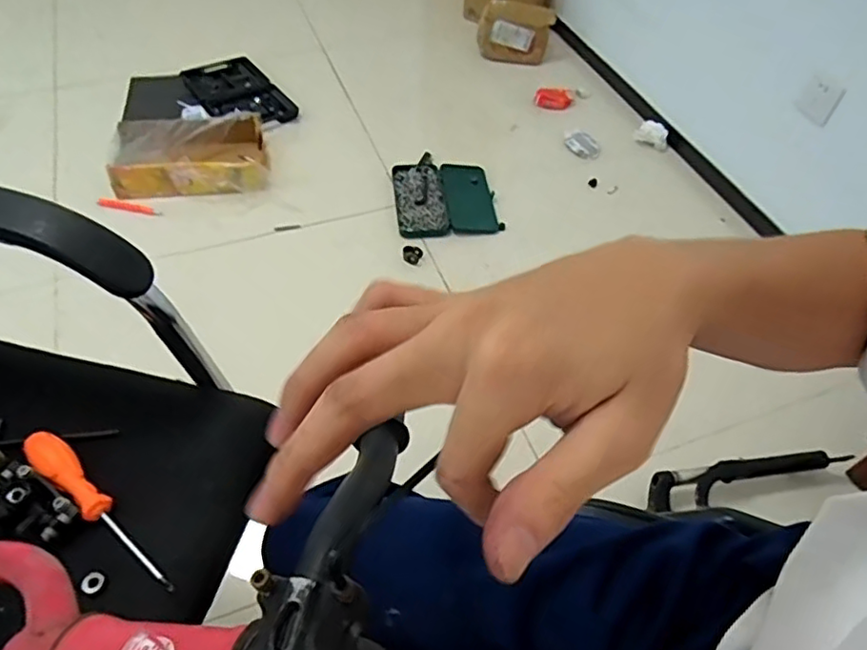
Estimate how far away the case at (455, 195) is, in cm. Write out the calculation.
Opposite edges: (393, 195), (493, 195)
Real size: about 25.0 cm
Size in the image = 493 - 393 = 100 px
Focal length: about 600 px
Distance = focal length * real size / size in the image = 600 * 25.0 / 100 = 150.0 cm
